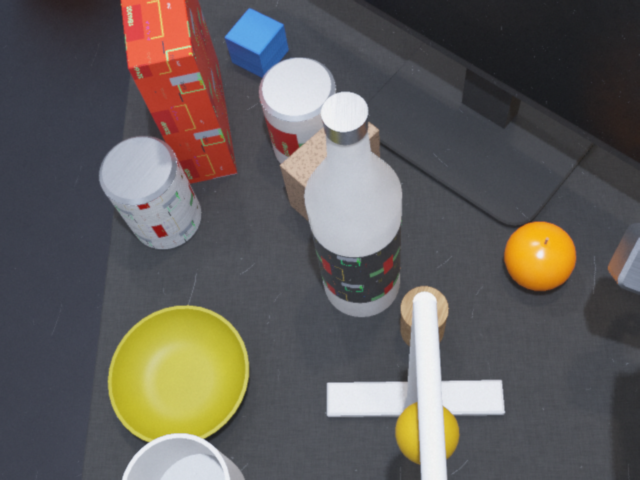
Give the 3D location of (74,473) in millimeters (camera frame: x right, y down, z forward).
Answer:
(-486, 462, 1533)

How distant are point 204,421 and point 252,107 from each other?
13.91 inches

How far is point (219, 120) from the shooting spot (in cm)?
76.2

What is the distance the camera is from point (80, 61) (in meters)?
1.958

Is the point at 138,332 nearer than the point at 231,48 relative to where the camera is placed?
Yes

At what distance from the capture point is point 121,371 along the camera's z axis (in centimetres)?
73.4

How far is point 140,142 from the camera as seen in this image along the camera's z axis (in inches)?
28.86

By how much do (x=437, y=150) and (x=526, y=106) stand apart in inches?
4.31

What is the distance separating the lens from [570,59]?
65.1 cm

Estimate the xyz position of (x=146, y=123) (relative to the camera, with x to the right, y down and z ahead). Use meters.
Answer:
(-0.196, -0.131, 0.875)

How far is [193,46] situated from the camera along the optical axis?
0.669 metres

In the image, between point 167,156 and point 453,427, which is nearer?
point 453,427

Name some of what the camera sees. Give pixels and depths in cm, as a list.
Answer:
- monitor (503, 64): 71.9 cm
- box (180, 83): 68.2 cm

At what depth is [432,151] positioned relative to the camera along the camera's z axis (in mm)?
817

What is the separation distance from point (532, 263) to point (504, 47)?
0.197 metres

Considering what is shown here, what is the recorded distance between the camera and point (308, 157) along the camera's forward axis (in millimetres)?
738

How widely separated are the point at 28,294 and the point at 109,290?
3.301 ft

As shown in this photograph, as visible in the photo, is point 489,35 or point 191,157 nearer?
point 489,35
